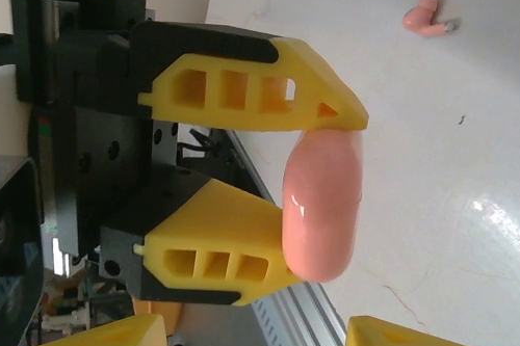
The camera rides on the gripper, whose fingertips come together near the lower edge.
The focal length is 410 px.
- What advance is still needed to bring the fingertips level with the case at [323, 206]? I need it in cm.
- 2.4 cm
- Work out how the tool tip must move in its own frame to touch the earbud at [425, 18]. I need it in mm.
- right: 102 mm; up: 53 mm; forward: 197 mm
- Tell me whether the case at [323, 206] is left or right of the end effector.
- right
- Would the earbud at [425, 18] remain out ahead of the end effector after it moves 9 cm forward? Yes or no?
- yes
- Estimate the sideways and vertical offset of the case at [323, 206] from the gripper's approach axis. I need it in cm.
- right: 1.7 cm; up: 2.0 cm
